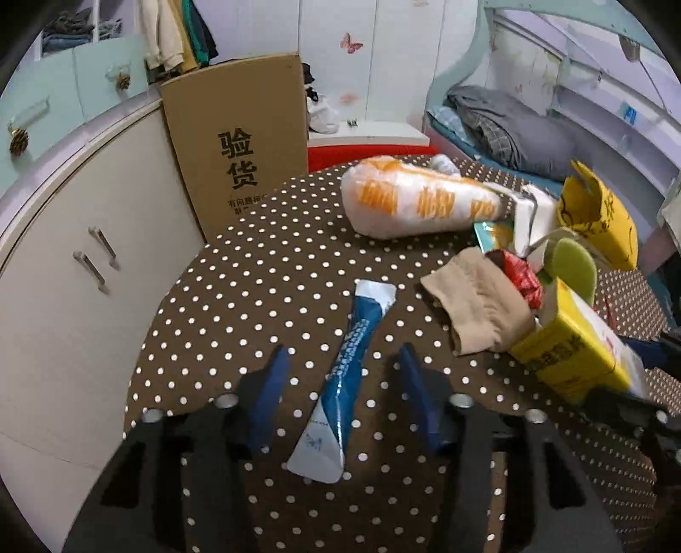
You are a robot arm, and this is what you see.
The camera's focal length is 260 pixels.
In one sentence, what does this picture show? A gripper's two dark fingers reach over a cloth-covered surface towards a slim sachet, with an assortment of packages lying nearby.
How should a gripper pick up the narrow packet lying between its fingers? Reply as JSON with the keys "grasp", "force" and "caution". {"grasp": "close the fingers across the narrow middle of the packet", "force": "gentle", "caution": "avoid squeezing hard enough to burst or tear the wrapper"}
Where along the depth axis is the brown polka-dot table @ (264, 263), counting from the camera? 0.167m
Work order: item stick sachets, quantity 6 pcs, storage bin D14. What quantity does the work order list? 6 pcs
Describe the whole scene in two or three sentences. In a room with pale furniture, a surface covered in dotted brown cloth holds a blue and white stick packet, a white and orange plastic package, a yellow box and several other small items. A cardboard box with Chinese characters stands behind it, and grey bedding lies in the background on the right. The dark jaws of a gripper extend in from the bottom of the view.
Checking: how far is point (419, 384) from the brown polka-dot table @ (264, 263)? 0.123m
